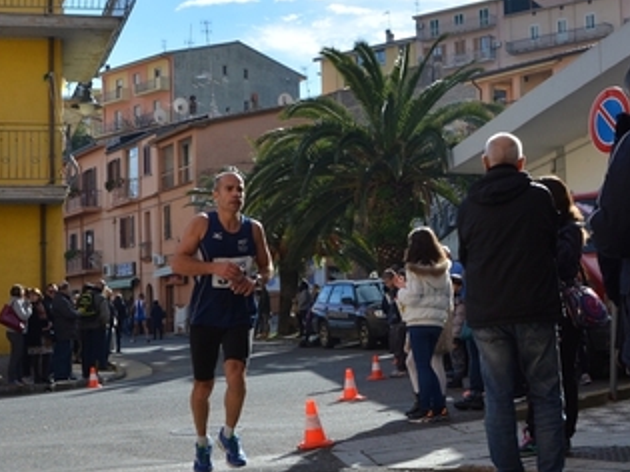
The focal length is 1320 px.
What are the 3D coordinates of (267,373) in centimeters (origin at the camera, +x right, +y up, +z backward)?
(-84, -239, -2299)

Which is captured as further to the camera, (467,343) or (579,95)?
(579,95)

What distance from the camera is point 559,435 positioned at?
6930 millimetres

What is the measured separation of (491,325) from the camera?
22.9 ft

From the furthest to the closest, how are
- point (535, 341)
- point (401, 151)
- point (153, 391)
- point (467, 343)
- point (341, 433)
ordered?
point (401, 151) → point (153, 391) → point (467, 343) → point (341, 433) → point (535, 341)

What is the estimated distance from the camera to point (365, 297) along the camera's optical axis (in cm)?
3164

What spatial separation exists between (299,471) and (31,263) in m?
20.8

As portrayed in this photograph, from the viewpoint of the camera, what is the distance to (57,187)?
2862cm

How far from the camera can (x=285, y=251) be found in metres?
37.3

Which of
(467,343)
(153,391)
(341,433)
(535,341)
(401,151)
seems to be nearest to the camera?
(535,341)

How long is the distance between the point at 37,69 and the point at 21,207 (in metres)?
3.09

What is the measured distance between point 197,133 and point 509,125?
1775 inches

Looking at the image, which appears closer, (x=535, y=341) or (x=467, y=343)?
(x=535, y=341)

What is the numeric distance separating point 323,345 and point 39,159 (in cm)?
886

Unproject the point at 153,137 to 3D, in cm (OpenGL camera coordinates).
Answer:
(-871, 531, -7084)

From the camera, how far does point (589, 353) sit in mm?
14838

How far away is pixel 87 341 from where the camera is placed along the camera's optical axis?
24.3 meters

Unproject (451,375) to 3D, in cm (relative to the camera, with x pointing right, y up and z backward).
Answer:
(164, -168, -1596)

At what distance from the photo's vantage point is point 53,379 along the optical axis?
23.4 m

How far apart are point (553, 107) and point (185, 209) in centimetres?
4630

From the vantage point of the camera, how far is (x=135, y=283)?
74.0 metres

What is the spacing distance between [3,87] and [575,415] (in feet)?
72.8
